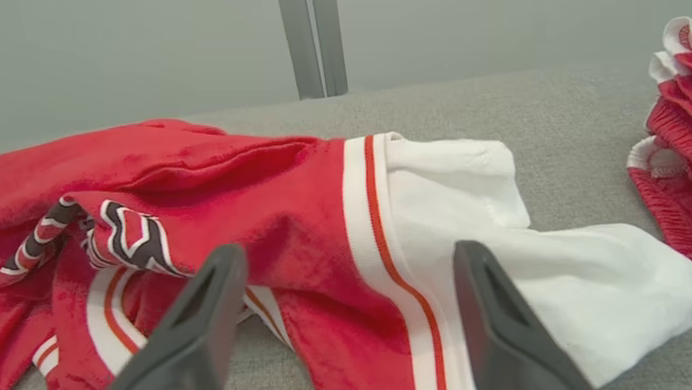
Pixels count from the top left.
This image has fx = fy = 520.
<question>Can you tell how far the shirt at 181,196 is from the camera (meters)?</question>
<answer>About 0.237 m</answer>
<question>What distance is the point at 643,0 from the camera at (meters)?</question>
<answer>About 0.701 m</answer>
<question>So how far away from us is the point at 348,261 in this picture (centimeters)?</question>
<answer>About 18.7 cm</answer>
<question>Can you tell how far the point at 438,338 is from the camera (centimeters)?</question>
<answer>About 20.9 cm</answer>
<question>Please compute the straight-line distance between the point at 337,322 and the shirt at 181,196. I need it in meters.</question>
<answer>About 0.095 m</answer>
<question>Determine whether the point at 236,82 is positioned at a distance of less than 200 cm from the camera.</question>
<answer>Yes</answer>
